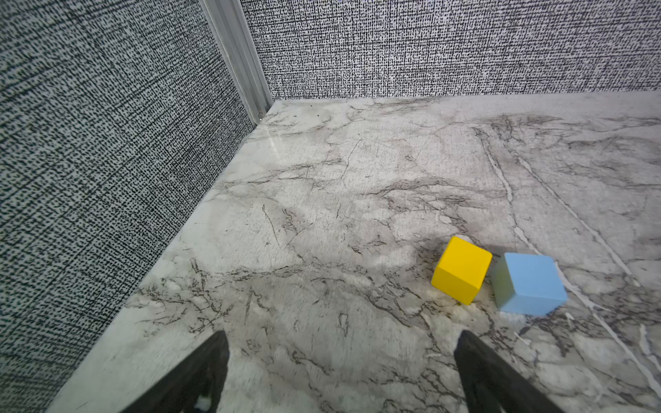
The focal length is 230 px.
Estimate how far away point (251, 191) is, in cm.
28.2
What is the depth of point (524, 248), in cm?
19.3
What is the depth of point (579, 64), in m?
0.320
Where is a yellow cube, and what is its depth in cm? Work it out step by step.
Position in the image: (461, 269)
Edges: (449, 295), (474, 244)
Size in pixels = √((474 − 449)² + (295 − 244)²) = 57 px
True size ≈ 4.0 cm
Depth = focal length × true size / size in pixels = 230 × 4.0 / 57 = 16.1 cm
